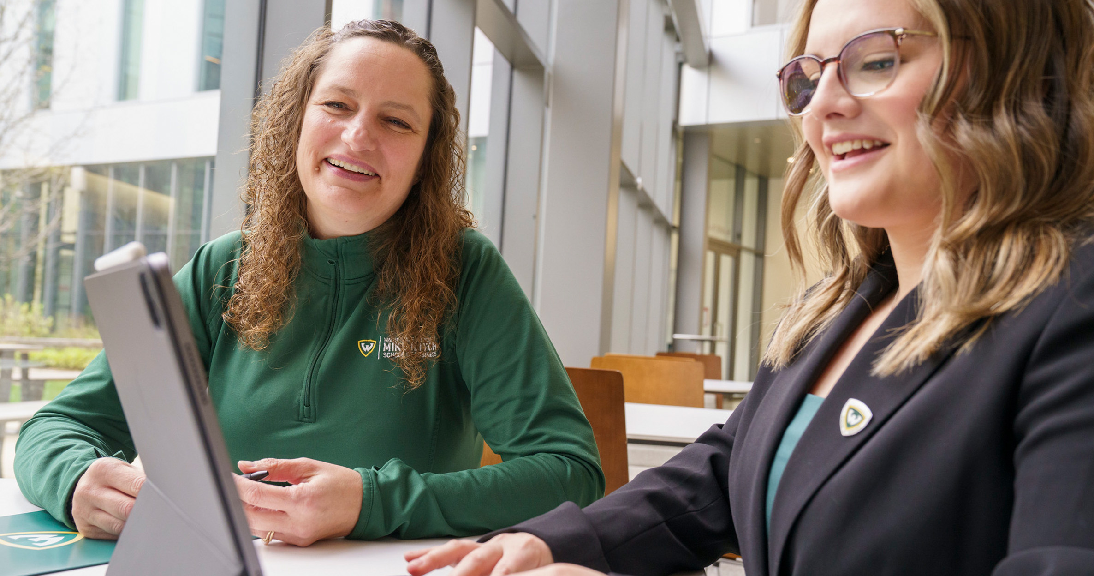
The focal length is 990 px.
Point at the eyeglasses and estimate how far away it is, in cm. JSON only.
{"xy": [851, 68], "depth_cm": 78.4}
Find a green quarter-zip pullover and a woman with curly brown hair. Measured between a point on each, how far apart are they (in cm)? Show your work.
Green quarter-zip pullover: at (361, 397), depth ≈ 103.2 cm
Woman with curly brown hair: at (348, 327), depth ≈ 106.7 cm
Offset in the image plane ≈ 7.4 cm
Depth offset = 106.7 - 103.2 = 3.5 cm
Straight-line distance = √(offset in the image plane² + depth offset²) = √(7.4² + 3.5²) = 8.2 cm
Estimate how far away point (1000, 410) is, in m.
0.669
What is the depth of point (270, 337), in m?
1.078
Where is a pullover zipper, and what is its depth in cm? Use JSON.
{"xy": [319, 354], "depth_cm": 105.5}
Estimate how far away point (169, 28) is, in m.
1.547
